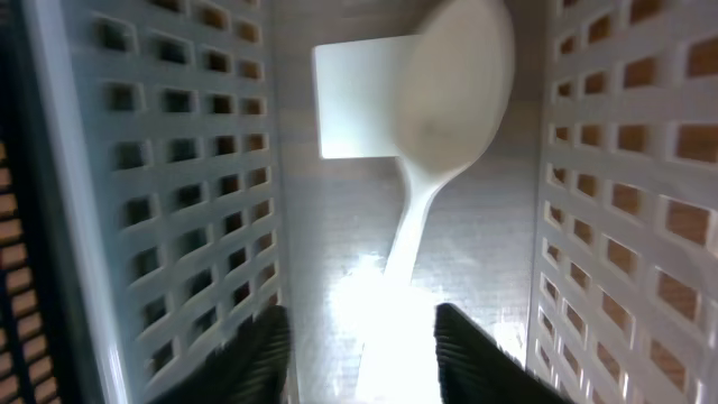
What's the depth of the point at (261, 66) in this frame? Answer in a sentence. That's 14.5 centimetres.
Which is the more distant of the point at (104, 203) and the point at (209, 98)? Answer in a sentence. It would be the point at (209, 98).
Please compute the straight-line distance between the point at (261, 66) and the point at (264, 306). Tell me briefly. Around 9.7 centimetres.
Work out whether the point at (123, 303) or the point at (295, 140) is the more distant one. Tell me briefly. The point at (295, 140).
Less than 25 centimetres between the lens and the point at (264, 29)? (Y/N) Y
